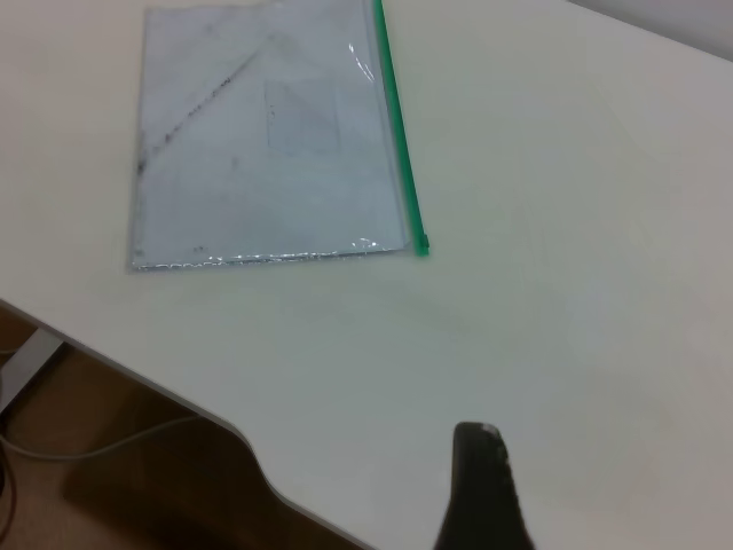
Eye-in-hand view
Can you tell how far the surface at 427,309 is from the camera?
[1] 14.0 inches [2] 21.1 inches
[2]
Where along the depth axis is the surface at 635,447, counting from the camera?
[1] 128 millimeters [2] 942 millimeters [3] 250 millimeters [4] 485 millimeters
[4]
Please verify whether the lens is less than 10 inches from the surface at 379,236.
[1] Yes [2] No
[2]
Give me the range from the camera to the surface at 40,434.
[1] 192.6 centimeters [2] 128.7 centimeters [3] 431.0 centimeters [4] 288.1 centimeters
[2]
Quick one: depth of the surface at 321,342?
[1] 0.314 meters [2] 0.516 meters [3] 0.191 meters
[2]
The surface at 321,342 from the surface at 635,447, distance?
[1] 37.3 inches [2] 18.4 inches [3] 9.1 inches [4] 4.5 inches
[3]
